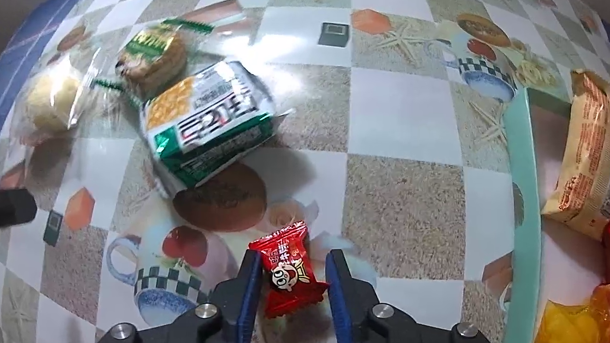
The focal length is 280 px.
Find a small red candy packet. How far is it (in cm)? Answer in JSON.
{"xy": [289, 276], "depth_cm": 11.2}
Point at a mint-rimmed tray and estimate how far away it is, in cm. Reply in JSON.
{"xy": [525, 172], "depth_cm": 10.9}
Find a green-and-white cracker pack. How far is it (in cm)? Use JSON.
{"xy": [208, 125], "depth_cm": 12.8}
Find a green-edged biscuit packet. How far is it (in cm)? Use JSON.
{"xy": [154, 55], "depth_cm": 15.6}
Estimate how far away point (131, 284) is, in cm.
13.1
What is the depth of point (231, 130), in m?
0.126
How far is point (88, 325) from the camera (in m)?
0.124
